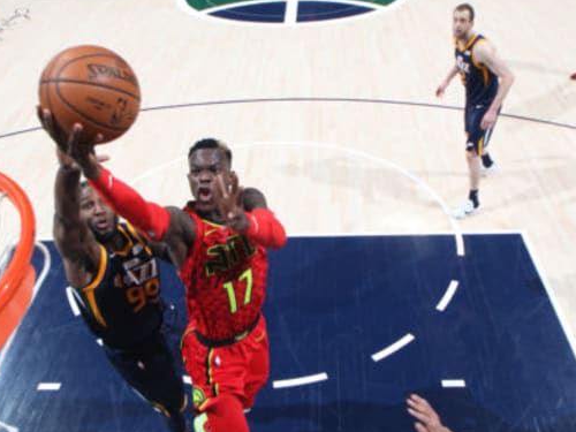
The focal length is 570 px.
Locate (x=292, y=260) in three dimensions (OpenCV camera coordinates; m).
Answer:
(0.04, 0.37, 4.74)

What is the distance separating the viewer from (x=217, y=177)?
238cm

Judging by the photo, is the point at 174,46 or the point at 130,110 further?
the point at 174,46

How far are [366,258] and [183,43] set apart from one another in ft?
18.9

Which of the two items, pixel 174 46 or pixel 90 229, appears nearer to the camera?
pixel 90 229

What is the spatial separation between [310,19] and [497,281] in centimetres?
665

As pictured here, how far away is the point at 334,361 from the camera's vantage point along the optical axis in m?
3.89

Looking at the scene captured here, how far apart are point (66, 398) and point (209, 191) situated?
2.16 m

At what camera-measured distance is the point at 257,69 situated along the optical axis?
26.4ft

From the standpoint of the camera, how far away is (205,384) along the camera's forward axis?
282 centimetres

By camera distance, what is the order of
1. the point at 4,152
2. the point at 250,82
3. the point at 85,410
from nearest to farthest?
the point at 85,410 → the point at 4,152 → the point at 250,82

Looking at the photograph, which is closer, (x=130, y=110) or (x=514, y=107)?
(x=130, y=110)

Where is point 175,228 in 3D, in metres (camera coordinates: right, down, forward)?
(-0.47, 0.05, 2.45)

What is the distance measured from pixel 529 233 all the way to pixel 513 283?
0.72 m

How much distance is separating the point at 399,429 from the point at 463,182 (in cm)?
284

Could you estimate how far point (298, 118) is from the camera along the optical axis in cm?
679

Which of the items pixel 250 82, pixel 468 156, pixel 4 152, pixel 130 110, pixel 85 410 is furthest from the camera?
pixel 250 82

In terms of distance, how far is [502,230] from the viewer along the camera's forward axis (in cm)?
492

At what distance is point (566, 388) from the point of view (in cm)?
362

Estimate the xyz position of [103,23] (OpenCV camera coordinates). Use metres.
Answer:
(-3.16, -3.32, 9.85)

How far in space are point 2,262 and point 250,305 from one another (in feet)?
8.19

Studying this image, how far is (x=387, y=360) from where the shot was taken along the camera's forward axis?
152 inches

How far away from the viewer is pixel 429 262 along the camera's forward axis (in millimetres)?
4640
